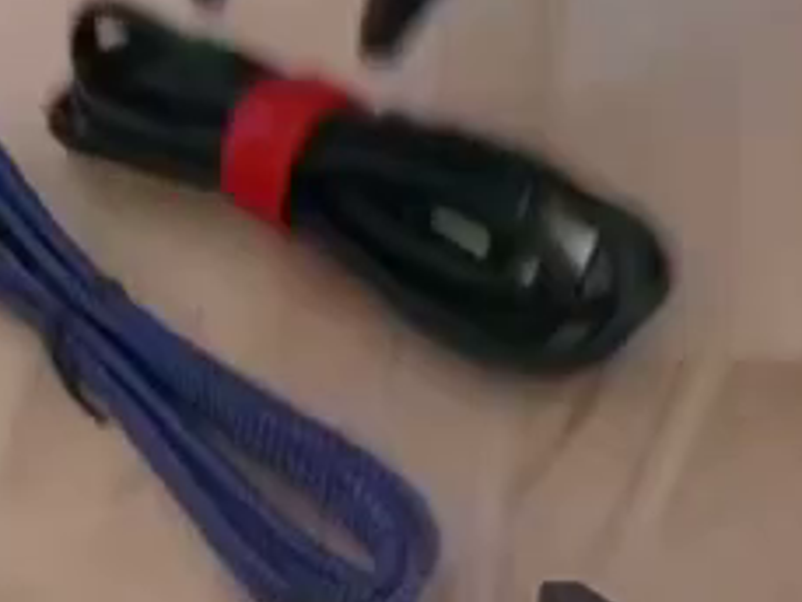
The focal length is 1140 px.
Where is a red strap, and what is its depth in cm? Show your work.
Pixel: (288, 103)
Opposite edges: (242, 203), (307, 79)
Size in pixels = √((307 − 242)² + (203 − 79)²) = 140 px
Physical size ≈ 2.4 cm
Distance from the camera = focal length × physical size / size in pixels = 1140 × 2.4 / 140 = 19.5 cm
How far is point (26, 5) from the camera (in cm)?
26.2
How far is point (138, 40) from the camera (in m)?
0.214
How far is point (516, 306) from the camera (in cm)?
17.9
